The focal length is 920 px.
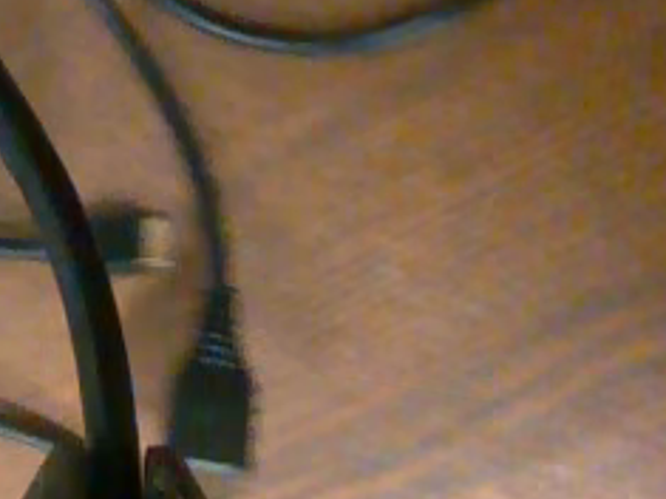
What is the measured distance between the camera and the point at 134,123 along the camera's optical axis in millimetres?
242

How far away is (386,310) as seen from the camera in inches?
9.42

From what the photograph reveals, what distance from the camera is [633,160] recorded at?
0.242 metres

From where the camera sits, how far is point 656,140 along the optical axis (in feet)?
0.795

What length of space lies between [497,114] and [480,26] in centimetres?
2.3

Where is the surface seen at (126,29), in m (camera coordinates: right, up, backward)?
(-0.056, 0.060, -0.243)

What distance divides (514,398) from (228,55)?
0.111 meters

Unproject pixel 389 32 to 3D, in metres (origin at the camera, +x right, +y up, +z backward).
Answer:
(0.014, 0.056, -0.243)

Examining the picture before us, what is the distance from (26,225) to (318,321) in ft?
0.267

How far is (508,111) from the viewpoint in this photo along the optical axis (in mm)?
243

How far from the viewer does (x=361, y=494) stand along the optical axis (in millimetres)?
237

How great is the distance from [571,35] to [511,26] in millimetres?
14

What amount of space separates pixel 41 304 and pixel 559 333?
0.130m

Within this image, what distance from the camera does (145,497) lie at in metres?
0.080

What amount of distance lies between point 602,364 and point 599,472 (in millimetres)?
25

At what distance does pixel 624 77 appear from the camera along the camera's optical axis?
0.798 ft

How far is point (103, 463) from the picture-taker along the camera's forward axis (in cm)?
9.9

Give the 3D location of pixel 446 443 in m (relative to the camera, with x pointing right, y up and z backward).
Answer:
(0.025, -0.046, -0.238)
